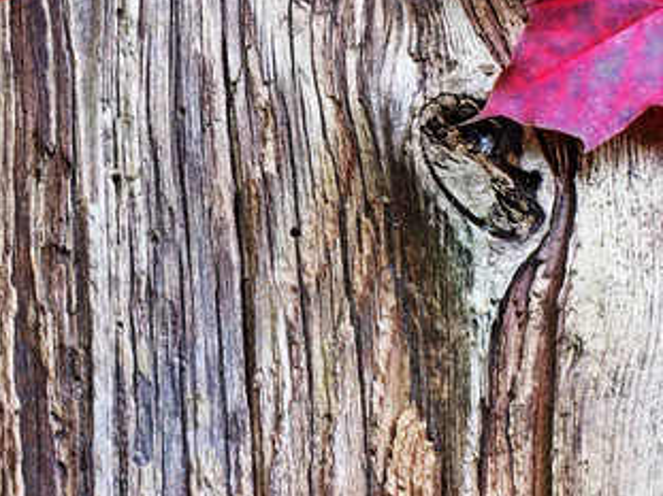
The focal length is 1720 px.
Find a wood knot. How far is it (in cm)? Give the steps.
Location: (480, 167)
Endpoints: (431, 101), (531, 235)
Size in pixels = √((531 − 431)² + (235 − 101)²) = 167 px
Physical size ≈ 4.0 cm
Distance = focal length × physical size / size in pixels = 1720 × 4.0 / 167 = 41.2 cm
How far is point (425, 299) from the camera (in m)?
0.418
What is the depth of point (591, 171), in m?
0.420
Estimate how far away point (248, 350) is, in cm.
42.0
